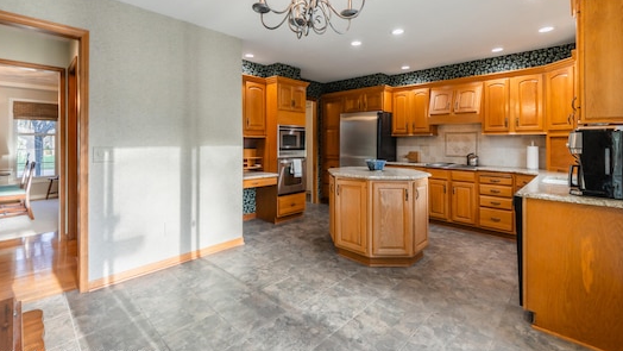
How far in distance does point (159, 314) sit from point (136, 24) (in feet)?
8.53

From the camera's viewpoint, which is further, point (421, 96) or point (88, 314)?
point (421, 96)

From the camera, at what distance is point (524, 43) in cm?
405

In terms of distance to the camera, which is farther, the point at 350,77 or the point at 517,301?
the point at 350,77

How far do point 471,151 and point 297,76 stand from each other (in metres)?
3.23

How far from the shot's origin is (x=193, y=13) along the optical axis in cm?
285

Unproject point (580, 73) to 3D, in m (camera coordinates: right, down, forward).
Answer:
(1.76, -0.68, 2.05)

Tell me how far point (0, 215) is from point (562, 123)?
331 inches

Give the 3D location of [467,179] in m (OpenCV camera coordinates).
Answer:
(2.27, 0.04, 4.53)

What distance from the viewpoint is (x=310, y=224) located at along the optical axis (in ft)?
15.8

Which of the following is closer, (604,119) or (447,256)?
(604,119)

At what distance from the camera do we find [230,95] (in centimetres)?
349

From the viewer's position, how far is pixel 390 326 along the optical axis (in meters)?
2.17

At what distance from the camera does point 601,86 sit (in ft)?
6.47

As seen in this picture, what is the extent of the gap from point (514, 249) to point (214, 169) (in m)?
3.77

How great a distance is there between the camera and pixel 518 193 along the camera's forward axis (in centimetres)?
227

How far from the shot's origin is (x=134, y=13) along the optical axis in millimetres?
2664

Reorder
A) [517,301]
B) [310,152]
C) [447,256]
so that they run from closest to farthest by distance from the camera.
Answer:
[517,301] → [447,256] → [310,152]

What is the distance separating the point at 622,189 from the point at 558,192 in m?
0.34

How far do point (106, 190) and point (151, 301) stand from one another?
3.52 ft

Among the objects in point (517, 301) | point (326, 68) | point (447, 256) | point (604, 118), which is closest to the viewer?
point (604, 118)

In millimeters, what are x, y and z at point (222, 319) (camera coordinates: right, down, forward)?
(-651, 1037, 2164)

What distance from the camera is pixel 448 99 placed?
4958 millimetres
